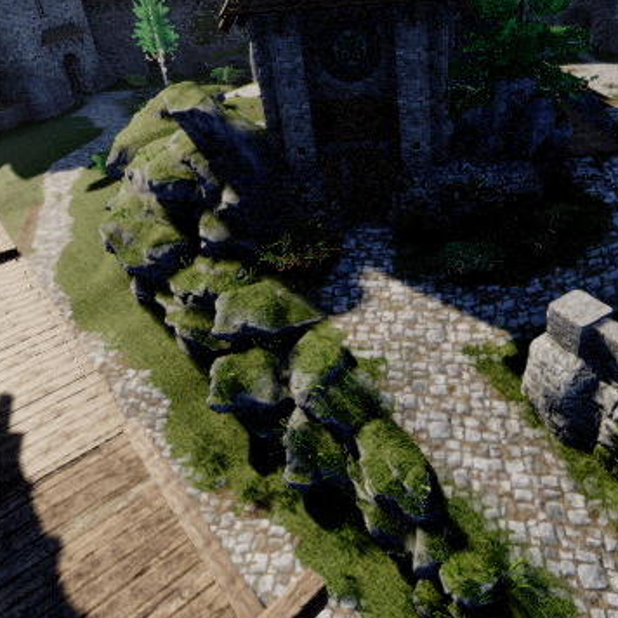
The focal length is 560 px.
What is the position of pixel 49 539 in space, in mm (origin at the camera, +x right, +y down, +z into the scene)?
(-3075, 2690, 7819)

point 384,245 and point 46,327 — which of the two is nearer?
point 46,327

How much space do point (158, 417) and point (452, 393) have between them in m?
8.65

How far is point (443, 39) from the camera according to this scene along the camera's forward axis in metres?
15.1

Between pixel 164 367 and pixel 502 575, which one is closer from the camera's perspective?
pixel 502 575

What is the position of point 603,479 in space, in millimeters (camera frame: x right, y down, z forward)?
(6378, 3614, 12019)

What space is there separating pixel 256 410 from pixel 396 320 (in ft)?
14.7

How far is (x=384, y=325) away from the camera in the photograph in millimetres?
15710

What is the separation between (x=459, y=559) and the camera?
1169cm

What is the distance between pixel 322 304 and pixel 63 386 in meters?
7.99

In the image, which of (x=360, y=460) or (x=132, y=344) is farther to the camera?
(x=132, y=344)

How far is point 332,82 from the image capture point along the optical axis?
16.6 m

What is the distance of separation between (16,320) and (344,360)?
736cm

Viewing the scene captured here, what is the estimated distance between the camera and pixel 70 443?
9181mm

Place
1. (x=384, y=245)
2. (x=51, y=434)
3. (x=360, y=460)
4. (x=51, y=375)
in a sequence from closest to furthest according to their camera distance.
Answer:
(x=51, y=434) < (x=51, y=375) < (x=360, y=460) < (x=384, y=245)

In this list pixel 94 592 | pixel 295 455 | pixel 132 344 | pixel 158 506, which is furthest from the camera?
pixel 132 344

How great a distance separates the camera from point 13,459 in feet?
30.0

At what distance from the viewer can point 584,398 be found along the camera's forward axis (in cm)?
1185

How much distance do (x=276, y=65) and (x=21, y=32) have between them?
38345mm

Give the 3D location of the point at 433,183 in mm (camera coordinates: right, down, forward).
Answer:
(4153, -4197, 17643)

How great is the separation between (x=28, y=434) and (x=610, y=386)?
10.8m

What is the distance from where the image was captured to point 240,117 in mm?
18636

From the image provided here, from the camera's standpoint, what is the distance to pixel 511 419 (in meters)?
13.4
